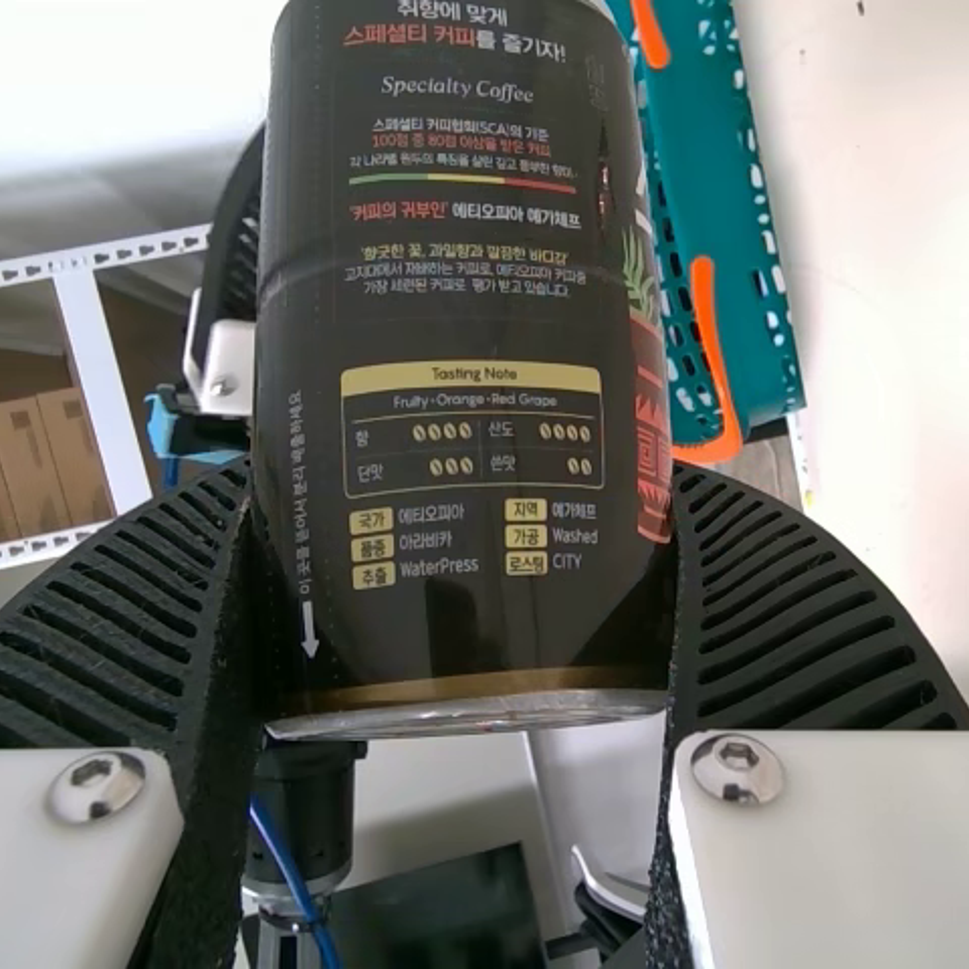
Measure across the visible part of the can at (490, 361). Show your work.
Actual size: about 5.4 cm
Opposite edges: (257, 371), (662, 355)
Size in the image = sqrt((662 - 257)^2 + (371 - 355)^2) = 405 px
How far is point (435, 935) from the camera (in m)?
2.401
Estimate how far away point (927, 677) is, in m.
0.078
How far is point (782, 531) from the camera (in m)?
0.101
